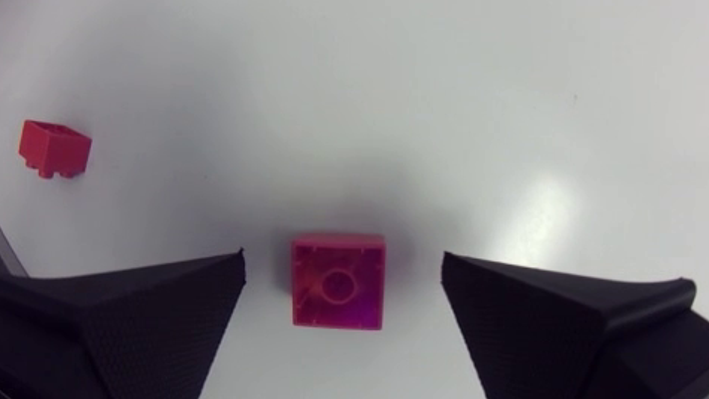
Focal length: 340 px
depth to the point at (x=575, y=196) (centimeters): 13
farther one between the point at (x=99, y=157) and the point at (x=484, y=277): point at (x=99, y=157)
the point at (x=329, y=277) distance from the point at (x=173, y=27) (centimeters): 14
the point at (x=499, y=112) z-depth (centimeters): 13
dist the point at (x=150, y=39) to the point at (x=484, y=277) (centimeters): 18
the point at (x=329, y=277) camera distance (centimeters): 11
